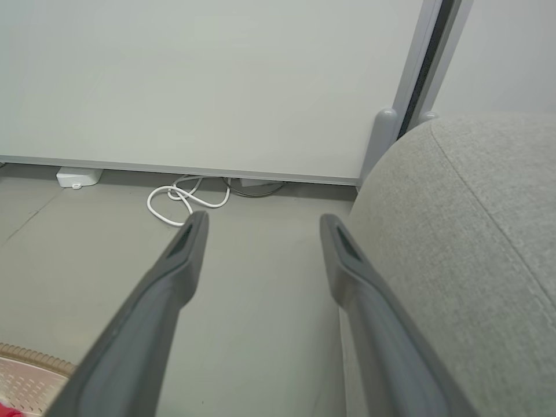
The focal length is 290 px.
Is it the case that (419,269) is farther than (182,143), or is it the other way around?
(182,143)

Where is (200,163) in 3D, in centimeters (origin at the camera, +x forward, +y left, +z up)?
(63.8, 17.7, 10.3)

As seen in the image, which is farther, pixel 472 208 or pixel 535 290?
pixel 472 208

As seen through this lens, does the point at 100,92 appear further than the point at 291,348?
Yes

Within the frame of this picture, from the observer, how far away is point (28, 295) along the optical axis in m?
0.460

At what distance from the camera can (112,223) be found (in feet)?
1.983

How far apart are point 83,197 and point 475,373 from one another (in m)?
0.788

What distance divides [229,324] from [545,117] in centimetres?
45.8

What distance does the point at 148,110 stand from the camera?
561 mm

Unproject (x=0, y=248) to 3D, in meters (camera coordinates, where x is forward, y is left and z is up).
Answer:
(0.531, 0.561, -0.081)

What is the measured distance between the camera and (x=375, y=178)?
0.299m

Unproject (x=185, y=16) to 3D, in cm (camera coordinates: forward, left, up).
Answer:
(45.2, 15.4, 31.7)

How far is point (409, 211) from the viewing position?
0.216 meters

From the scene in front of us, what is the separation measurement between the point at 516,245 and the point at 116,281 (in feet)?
1.817

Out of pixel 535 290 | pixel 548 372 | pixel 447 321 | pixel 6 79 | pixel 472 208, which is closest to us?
pixel 548 372

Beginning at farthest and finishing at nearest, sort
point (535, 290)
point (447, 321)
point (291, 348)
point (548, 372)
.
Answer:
point (291, 348)
point (447, 321)
point (535, 290)
point (548, 372)

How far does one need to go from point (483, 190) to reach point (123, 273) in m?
0.546

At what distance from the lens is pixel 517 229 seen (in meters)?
0.148

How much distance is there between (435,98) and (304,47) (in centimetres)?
26.0

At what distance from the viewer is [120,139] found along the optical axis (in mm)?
606

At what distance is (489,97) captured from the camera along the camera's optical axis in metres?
0.515

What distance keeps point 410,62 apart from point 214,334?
558 mm

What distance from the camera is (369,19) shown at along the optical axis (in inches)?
17.69
